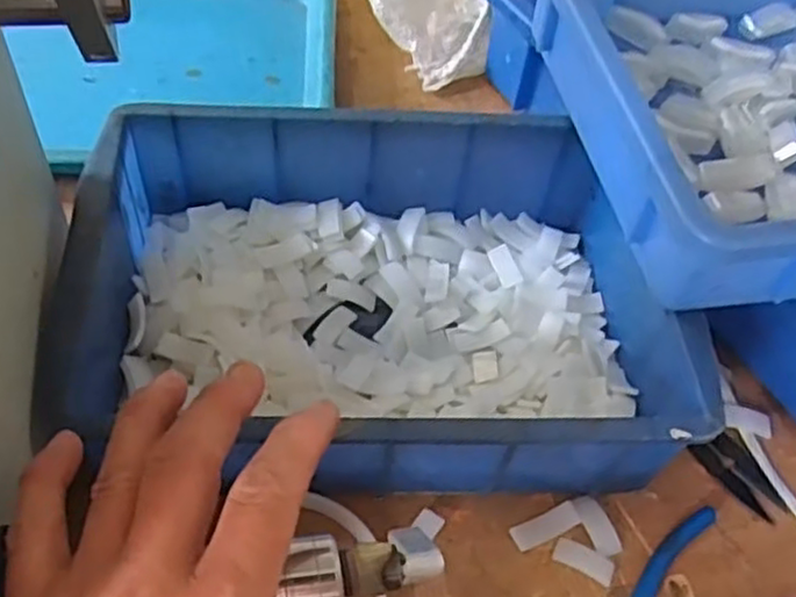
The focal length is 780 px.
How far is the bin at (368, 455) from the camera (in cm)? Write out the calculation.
Endpoints: (42, 313), (711, 334)
Actual size ~ 34.8 cm
Size in pixels = sqrt((711 - 42)**2 + (334 - 313)**2) = 669 px
Depth = focal length * actual size / size in pixels = 780 * 34.8 / 669 = 40.6 cm
